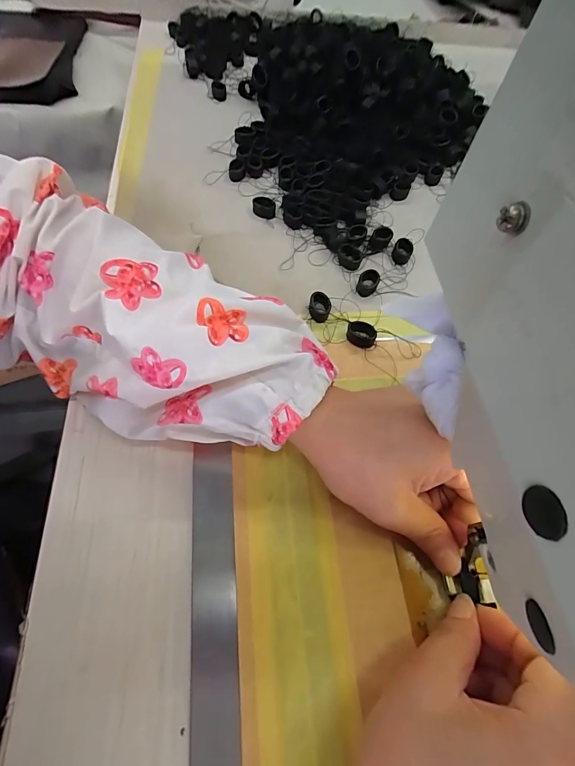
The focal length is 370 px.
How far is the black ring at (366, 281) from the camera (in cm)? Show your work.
Edge pixels: (373, 269), (362, 297)
Actual size ≈ 2.3 cm
Size in pixels = √((373 - 362)² + (297 - 269)²) = 30 px
Distance = focal length · actual size / size in pixels = 370 · 2.3 / 30 = 28.4 cm
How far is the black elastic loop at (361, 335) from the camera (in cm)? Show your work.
Edge pixels: (346, 335), (377, 335)
Actual size ≈ 2.2 cm
Size in pixels = 377 - 346 = 31 px
Distance = focal length · actual size / size in pixels = 370 · 2.2 / 31 = 26.3 cm
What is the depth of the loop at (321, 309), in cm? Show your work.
Edge pixels: (319, 291), (319, 323)
Actual size ≈ 2.3 cm
Size in pixels = 323 - 291 = 32 px
Distance = focal length · actual size / size in pixels = 370 · 2.3 / 32 = 26.6 cm
